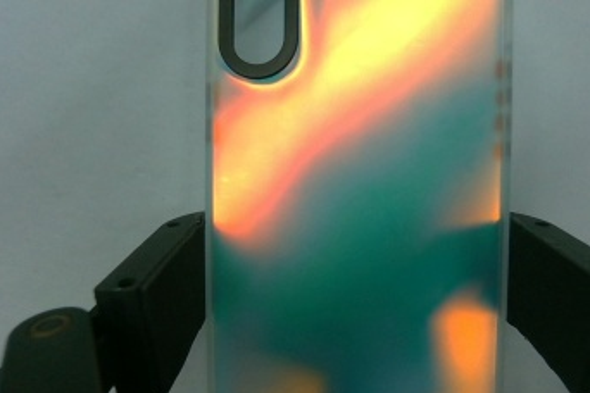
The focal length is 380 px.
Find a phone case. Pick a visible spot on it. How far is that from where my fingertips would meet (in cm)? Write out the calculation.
Where the fingertips would meet: at (352, 231), depth ≈ 11.4 cm
Phone case: at (357, 152), depth ≈ 7.8 cm
Ahead = object depth − fingertip depth = 7.8 − 11.4 = -3.6 cm
Right of the fingertips ≈ -0.2 cm
Down from the fingertips ≈ -1.9 cm
Total distance = √(ahead² + right² + down²) = √((-3.6)² + (-0.2)² + (-1.9)²) = 4.1 cm
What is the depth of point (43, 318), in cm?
6.3
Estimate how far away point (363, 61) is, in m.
0.077
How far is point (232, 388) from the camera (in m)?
0.081
